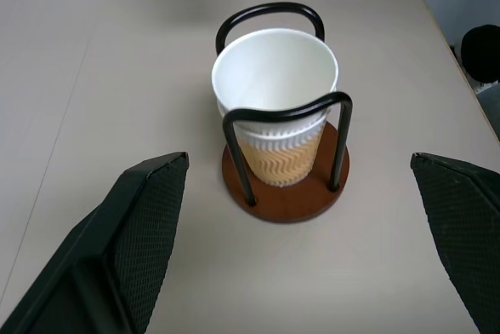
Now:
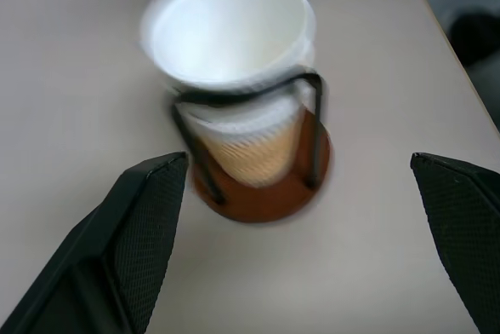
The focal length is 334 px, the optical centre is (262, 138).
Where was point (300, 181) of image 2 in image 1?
[324, 186]
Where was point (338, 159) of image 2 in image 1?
[356, 168]
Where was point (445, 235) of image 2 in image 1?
on the gripper
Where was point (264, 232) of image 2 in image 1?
[288, 231]
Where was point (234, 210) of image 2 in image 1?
[261, 210]
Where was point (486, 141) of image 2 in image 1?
[495, 155]
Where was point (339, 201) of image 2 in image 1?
[357, 206]
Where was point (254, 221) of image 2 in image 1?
[280, 220]
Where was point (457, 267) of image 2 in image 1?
on the gripper
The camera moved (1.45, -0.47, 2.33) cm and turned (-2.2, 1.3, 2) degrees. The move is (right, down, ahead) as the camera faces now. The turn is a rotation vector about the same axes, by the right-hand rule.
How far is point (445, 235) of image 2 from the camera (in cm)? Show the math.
Same point in image 1: it moves with the camera, so can't triangulate
Estimated depth: about 8.5 cm
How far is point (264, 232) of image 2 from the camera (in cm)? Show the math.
Same point in image 1: (288, 231)
Lens distortion: small
With the camera's turn undone = (288, 231) rotated by (2.2, -1.3, -2) degrees = (283, 216)
Shift in x = 283 - 264 = 19 px
Pixels from centre = 283 - 262 = 21 px
Depth = (focal length * move right - pixels from centre * move ahead) / shift = (334 * 1.45 - 21 * 2.33) / 19 = (484.3 - 48.93) / 19 = 435.37 / 19 = 22.9 cm
